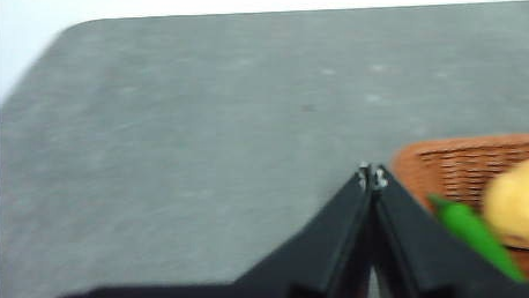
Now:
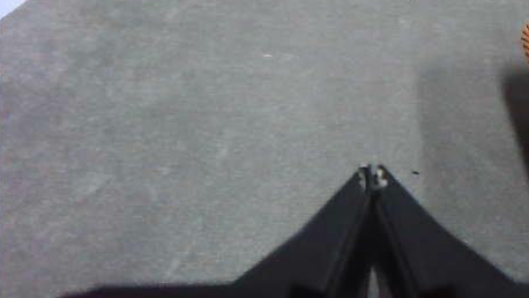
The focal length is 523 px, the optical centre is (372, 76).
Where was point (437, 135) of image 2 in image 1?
hidden
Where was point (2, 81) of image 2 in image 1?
out of view
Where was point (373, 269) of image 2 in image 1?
on the gripper
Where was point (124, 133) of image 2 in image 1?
out of view
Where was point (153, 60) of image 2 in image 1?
[85, 217]
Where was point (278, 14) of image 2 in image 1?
[193, 146]
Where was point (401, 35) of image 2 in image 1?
[303, 153]
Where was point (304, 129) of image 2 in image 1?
[227, 269]
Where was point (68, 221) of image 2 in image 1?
out of view
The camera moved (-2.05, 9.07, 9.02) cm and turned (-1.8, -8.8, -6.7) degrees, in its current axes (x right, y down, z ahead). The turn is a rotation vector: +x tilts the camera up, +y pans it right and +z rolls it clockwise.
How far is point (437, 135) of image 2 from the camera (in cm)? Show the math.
Same point in image 1: hidden, so can't triangulate
Estimated depth ≈ 33.2 cm
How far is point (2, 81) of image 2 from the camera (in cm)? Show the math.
Same point in image 1: out of view, so can't triangulate
Estimated depth ≈ 35.5 cm
